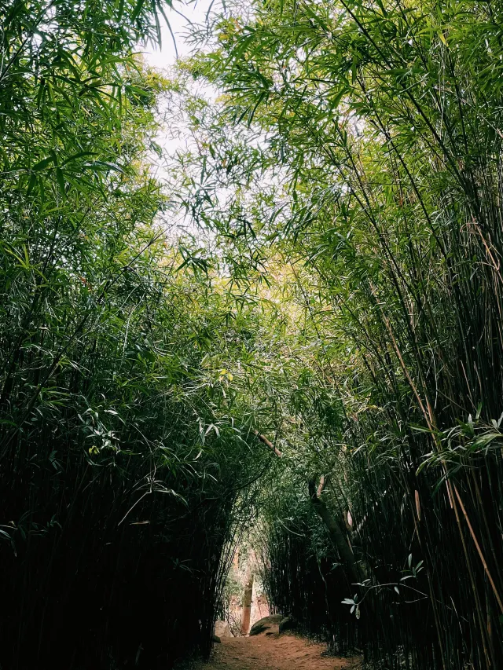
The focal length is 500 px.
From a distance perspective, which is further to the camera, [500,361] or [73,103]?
[73,103]

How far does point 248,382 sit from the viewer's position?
3.16 meters

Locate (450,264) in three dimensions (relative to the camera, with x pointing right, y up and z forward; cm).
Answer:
(80, 29, 201)

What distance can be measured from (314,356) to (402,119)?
6.41ft

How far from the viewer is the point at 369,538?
3186 mm

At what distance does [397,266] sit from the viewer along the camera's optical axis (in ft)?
7.04

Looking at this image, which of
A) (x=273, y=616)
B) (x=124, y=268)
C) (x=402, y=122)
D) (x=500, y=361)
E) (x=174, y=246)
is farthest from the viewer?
(x=273, y=616)

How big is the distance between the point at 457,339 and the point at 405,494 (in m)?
0.92

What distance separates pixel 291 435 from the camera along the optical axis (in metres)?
4.59

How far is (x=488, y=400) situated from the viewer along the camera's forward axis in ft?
5.70

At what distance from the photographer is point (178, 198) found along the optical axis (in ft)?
10.0

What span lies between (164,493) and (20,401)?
5.13 feet

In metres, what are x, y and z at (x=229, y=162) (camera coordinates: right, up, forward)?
(-0.13, 0.97, 2.80)

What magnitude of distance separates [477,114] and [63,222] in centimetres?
178

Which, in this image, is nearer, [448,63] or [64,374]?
[448,63]

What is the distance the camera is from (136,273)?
8.25 feet

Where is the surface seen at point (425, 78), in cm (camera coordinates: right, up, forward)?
(65, 95, 185)

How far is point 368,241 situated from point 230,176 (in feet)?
3.79

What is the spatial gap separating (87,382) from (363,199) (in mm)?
1806

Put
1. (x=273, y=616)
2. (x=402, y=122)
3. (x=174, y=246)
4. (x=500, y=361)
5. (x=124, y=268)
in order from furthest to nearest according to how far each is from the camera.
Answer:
(x=273, y=616) > (x=174, y=246) > (x=124, y=268) > (x=402, y=122) > (x=500, y=361)

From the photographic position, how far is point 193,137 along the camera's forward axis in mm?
3311

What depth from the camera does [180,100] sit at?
351cm
